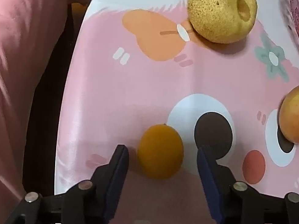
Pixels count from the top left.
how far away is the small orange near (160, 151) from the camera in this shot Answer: approx. 4.4 in
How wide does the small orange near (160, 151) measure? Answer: approx. 1.2 in
